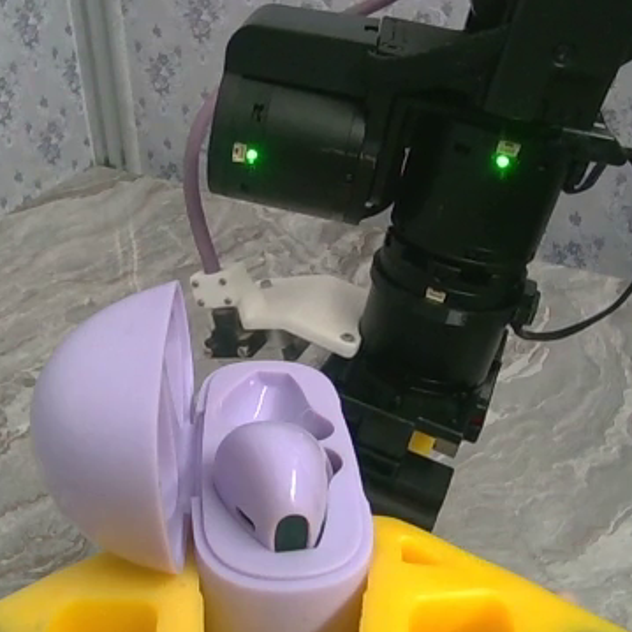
Counting pixel columns from the left edge, does the lilac charging case @ (125,433) come before the middle column?
yes
Gust hitting the lilac charging case @ (125,433) on its centre-facing side: would it move right or left in the photo?
left
